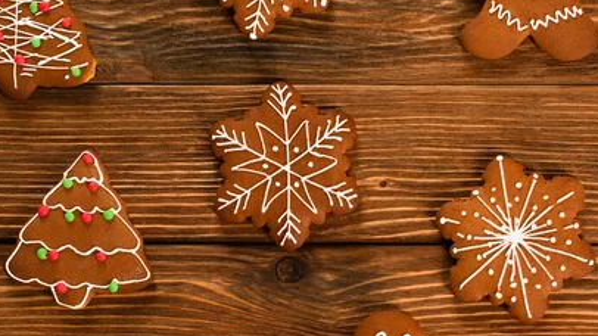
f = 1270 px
How wide is the snowflake cookie at pixel (285, 165), for grasping purposes?
6.5 cm.
depth from camera for the snowflake cookie at pixel (285, 165)
64.6 cm.
